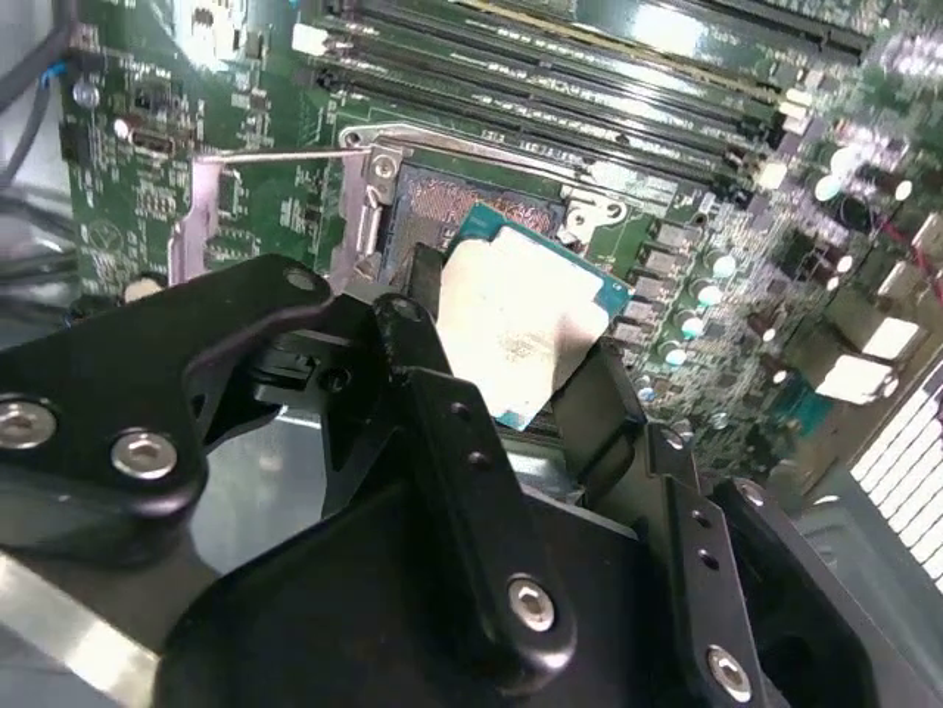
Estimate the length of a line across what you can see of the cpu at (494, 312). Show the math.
True size ≈ 4.2 cm
Edge pixels: (440, 280), (579, 363)
Size in the image = √((579 − 440)² + (363 − 280)²) = 162 px
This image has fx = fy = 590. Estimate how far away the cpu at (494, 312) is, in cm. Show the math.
Distance = focal length × true size ÷ size in the image = 590 × 4.2 ÷ 162 = 15.3 cm
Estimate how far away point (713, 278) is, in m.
0.22
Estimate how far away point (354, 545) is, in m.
0.07
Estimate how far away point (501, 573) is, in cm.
6.3
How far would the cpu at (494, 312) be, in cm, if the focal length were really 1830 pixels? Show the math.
Distance = focal length × true size ÷ size in the image = 1830 × 4.2 ÷ 162 = 47.4 cm
